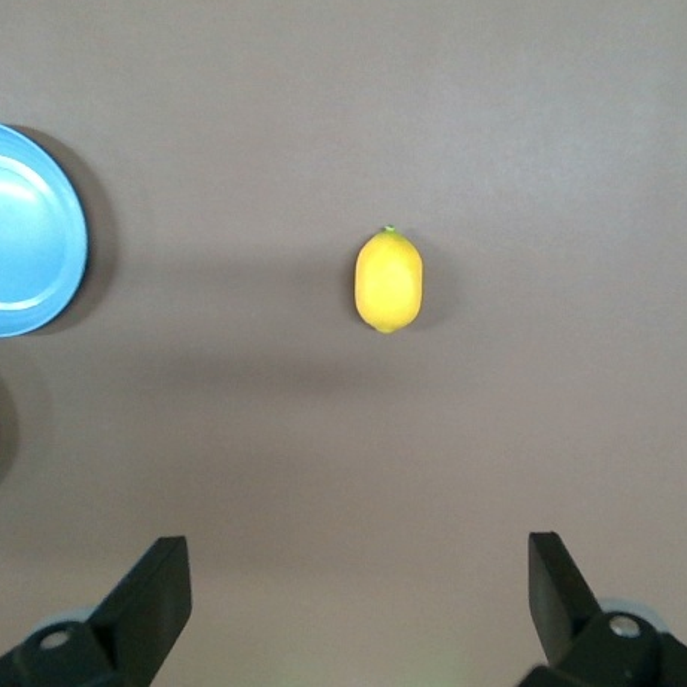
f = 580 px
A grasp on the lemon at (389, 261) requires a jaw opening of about 0.057 metres.
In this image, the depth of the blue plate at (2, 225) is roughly 0.534 metres.
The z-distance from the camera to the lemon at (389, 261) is 0.482 metres.
